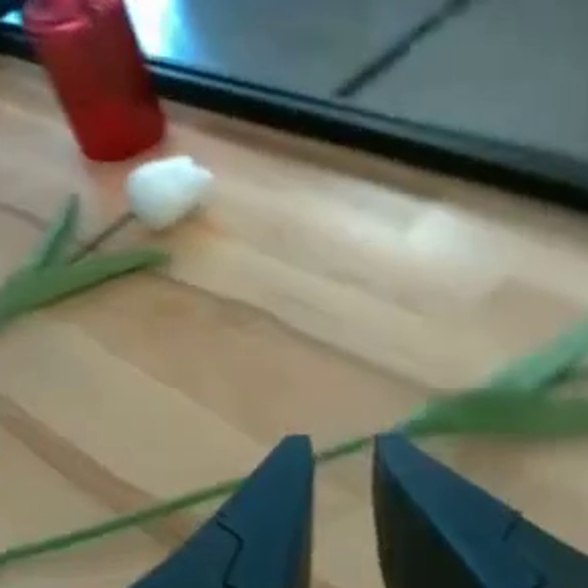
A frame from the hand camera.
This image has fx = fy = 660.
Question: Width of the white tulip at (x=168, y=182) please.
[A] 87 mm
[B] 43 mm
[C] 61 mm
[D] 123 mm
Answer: [B] 43 mm

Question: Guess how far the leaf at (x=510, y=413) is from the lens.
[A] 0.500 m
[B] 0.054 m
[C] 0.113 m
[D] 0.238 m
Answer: [D] 0.238 m

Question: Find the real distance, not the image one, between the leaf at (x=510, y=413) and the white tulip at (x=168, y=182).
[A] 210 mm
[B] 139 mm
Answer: [A] 210 mm

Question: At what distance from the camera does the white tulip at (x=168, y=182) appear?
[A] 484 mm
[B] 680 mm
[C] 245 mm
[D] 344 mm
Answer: [D] 344 mm

